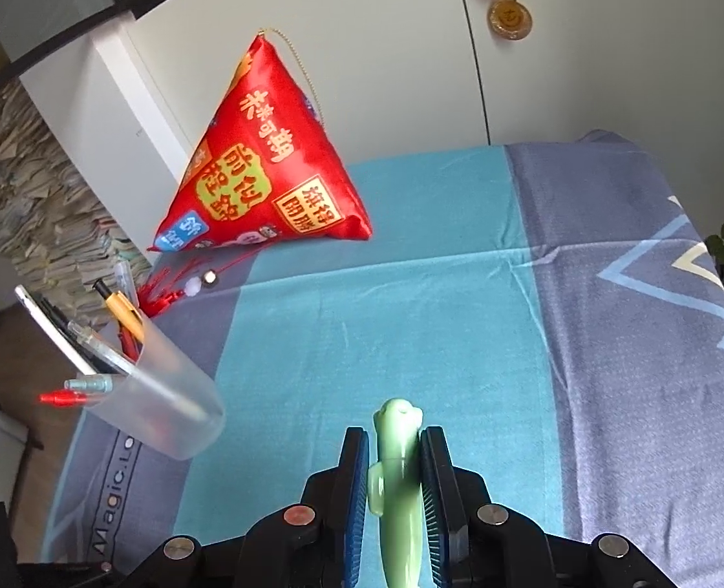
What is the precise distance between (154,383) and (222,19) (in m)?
0.565

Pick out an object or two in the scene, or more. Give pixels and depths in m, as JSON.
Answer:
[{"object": "pale green animal-shaped pen", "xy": [397, 495], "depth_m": 0.106}, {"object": "hanging medal", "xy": [510, 17], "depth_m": 0.424}, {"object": "red pyramid pouch", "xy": [267, 179], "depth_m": 0.316}]

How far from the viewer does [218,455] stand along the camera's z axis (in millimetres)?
257

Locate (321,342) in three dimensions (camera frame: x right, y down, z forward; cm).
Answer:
(-3.0, 3.6, 29.5)

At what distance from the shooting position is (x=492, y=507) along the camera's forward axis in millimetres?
75

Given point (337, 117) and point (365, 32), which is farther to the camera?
point (337, 117)

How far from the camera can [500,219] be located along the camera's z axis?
0.321 m

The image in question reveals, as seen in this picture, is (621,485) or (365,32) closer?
(621,485)

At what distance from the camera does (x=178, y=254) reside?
45.7cm

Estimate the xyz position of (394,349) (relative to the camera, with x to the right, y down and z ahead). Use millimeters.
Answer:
(22, 38, 270)

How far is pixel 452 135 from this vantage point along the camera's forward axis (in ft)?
1.996

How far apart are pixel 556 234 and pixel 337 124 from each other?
45.3cm

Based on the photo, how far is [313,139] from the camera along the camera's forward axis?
329mm

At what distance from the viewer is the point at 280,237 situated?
0.365 meters

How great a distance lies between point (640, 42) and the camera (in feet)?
1.302

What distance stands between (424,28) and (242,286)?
1.439 feet

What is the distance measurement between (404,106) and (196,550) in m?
0.635
